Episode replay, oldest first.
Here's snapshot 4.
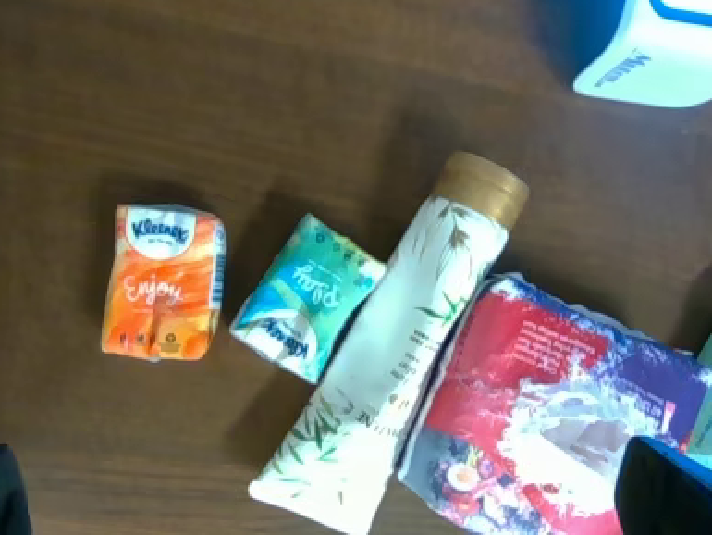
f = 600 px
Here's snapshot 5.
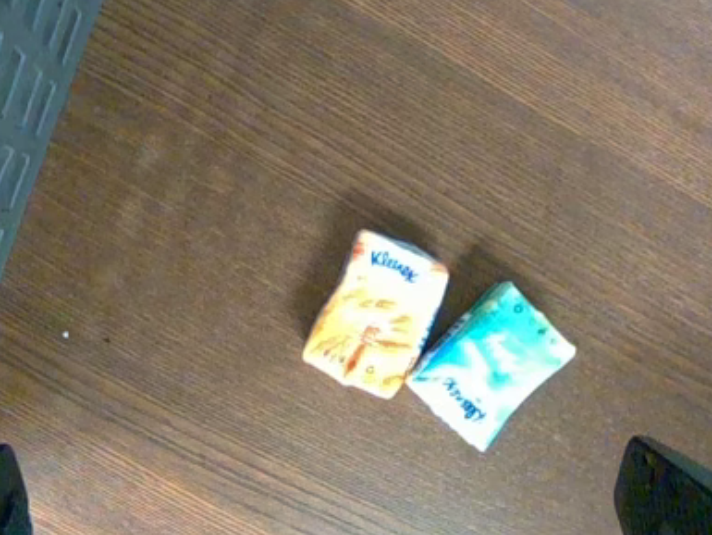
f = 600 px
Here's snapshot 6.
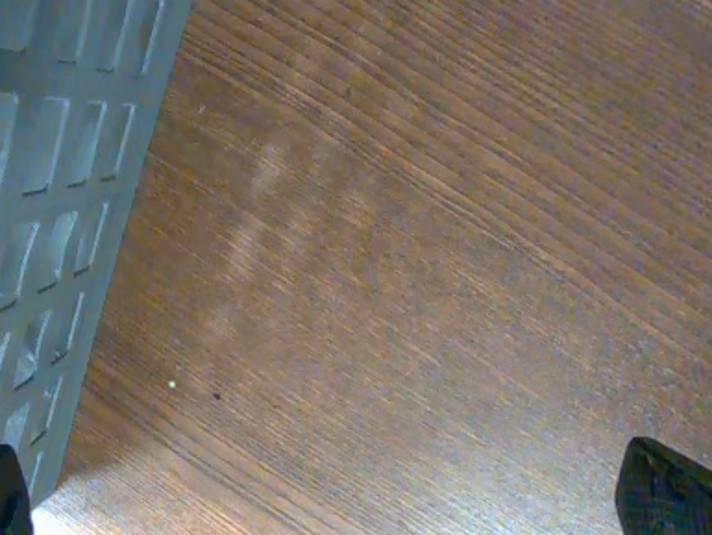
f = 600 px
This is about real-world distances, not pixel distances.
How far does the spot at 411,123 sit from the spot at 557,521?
~6.9 inches
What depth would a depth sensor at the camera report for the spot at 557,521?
~10.0 inches
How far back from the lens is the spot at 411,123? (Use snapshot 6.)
~9.1 inches
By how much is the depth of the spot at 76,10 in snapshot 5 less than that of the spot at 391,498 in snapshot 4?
3.1 inches
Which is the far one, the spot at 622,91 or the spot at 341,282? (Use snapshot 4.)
The spot at 622,91
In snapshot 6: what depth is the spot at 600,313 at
~9.3 inches
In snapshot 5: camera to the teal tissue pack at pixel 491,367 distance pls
~12.3 inches
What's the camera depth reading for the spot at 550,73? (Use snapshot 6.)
~8.7 inches
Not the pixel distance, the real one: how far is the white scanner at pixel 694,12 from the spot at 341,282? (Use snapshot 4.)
~9.0 inches
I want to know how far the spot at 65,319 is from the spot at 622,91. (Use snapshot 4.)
~13.6 inches
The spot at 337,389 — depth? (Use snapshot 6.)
~10.1 inches
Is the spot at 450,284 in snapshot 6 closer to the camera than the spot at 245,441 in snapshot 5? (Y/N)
Y
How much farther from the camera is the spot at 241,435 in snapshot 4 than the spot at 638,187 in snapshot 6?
4.3 inches
